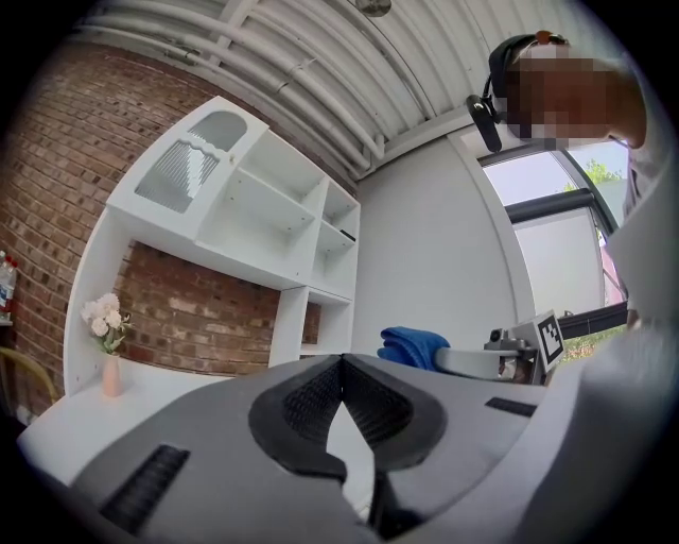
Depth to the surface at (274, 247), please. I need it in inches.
~31.7 in
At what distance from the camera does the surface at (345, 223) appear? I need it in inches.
~41.3 in
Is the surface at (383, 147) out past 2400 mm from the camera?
No
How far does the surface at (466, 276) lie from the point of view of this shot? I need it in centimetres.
~74.9 cm
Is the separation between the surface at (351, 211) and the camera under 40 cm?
No
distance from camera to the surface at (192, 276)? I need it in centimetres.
~55.8 cm
